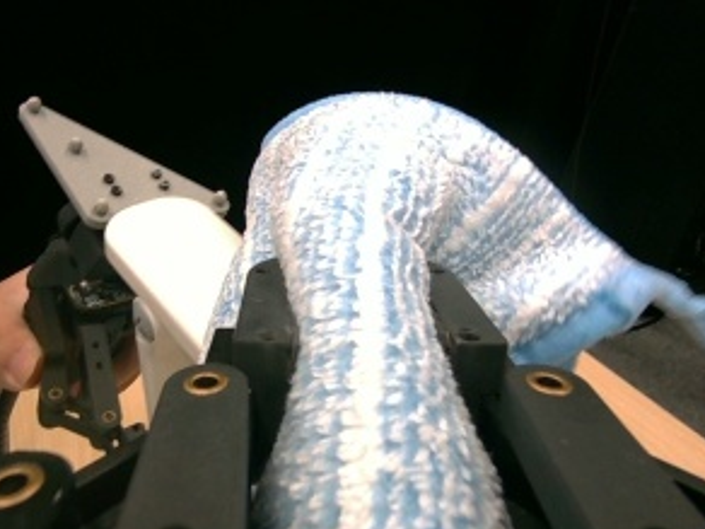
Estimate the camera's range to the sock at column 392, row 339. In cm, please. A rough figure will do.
Roughly 7 centimeters.
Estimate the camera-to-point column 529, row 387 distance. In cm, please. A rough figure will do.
I'd say 7 centimeters.
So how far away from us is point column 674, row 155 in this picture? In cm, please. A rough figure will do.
Its depth is about 157 centimeters.
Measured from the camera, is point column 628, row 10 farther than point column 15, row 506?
Yep
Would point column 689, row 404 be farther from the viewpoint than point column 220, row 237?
Yep
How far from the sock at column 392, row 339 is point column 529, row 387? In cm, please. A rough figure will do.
They're about 2 centimeters apart.
